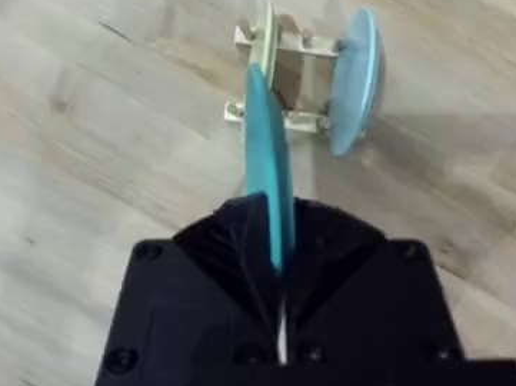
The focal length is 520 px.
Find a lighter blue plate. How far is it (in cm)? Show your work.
Location: (353, 87)
Edges: (345, 152), (365, 9)
Apparent span = √((365 − 345)² + (152 − 9)²) = 144 px
Actual span ≈ 10.5 cm
Distance from the camera = focal length × actual span ÷ apparent span = 520 × 10.5 ÷ 144 = 37.9 cm
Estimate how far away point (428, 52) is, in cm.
46.8
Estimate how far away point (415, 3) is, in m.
0.465
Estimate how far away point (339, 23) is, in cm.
46.8
